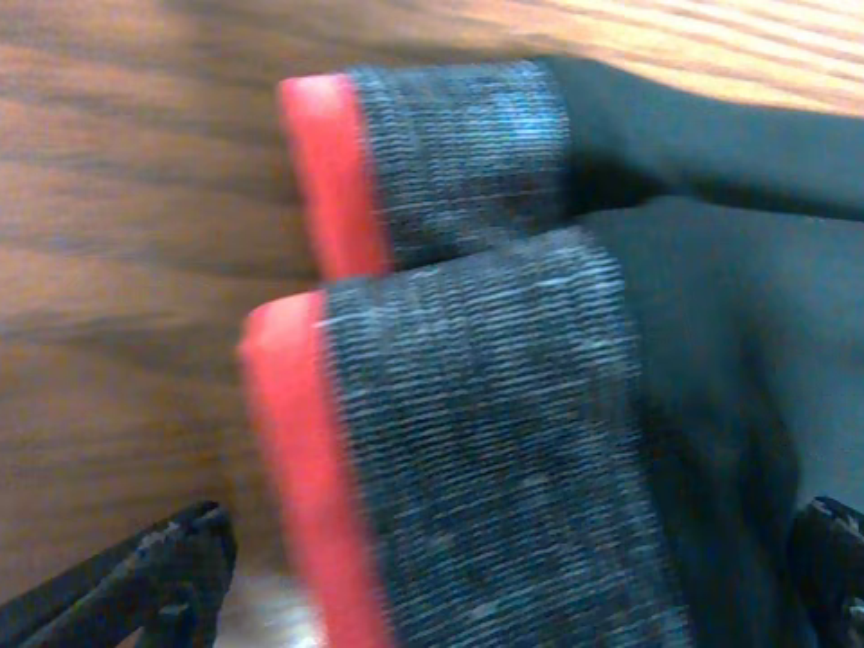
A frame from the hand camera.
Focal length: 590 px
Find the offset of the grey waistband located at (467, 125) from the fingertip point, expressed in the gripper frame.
left: 7 mm, then up: 58 mm, then forward: 38 mm
